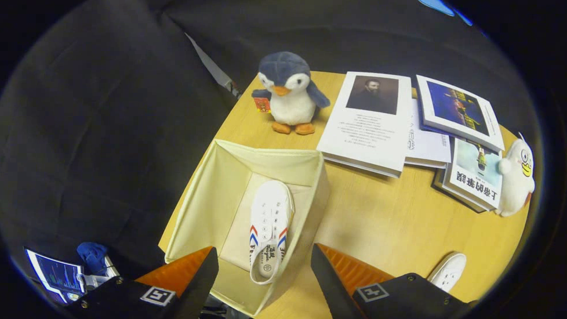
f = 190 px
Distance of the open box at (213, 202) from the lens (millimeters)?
333 mm.
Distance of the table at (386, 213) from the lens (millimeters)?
324 mm.
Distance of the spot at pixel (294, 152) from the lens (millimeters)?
256 mm.
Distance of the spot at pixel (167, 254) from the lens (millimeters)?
236 mm.
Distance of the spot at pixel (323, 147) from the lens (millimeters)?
360 mm.
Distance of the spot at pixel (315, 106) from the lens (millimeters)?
415 mm.
